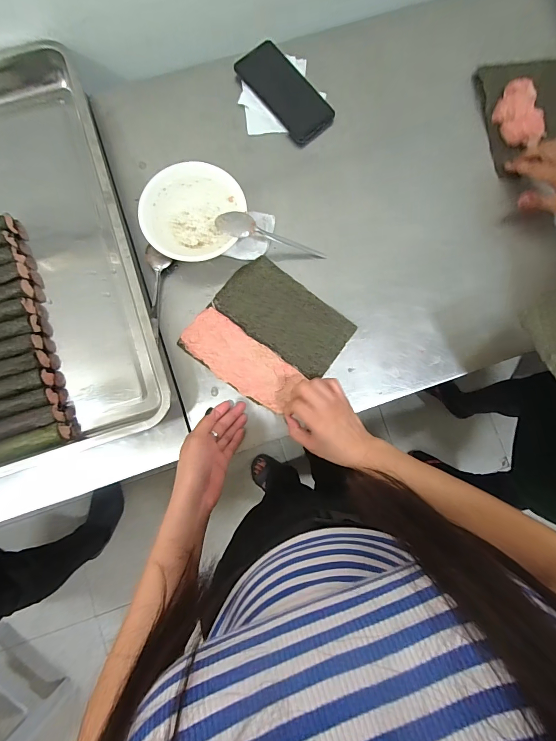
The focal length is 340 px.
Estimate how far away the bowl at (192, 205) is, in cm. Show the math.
Edge pixels: (137, 211), (247, 211)
Real size parallel to the image plane ≈ 16.0 cm
Size in the image = 247 - 137 = 110 px
Distance from the camera = focal length * real size / size in the image = 340 * 16.0 / 110 = 49.5 cm
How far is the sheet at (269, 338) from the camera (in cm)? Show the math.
Edge pixels: (217, 292), (324, 374)
Real size parallel to the image plane ≈ 19.5 cm
Size in the image = sqrt((324 - 217)^2 + (374 - 292)^2) = 135 px
Distance from the camera = focal length * real size / size in the image = 340 * 19.5 / 135 = 49.1 cm
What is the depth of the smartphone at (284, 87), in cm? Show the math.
Edge pixels: (248, 52), (320, 135)
Real size parallel to the image plane ≈ 17.6 cm
Size in the image = sqrt((320 - 248)^2 + (135 - 52)^2) = 110 px
Distance from the camera = focal length * real size / size in the image = 340 * 17.6 / 110 = 54.4 cm
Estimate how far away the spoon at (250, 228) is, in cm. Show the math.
Edge pixels: (217, 229), (323, 255)
Real size parallel to the image plane ≈ 16.0 cm
Size in the image = sqrt((323 - 217)^2 + (255 - 229)^2) = 109 px
Distance from the camera = focal length * real size / size in the image = 340 * 16.0 / 109 = 49.9 cm
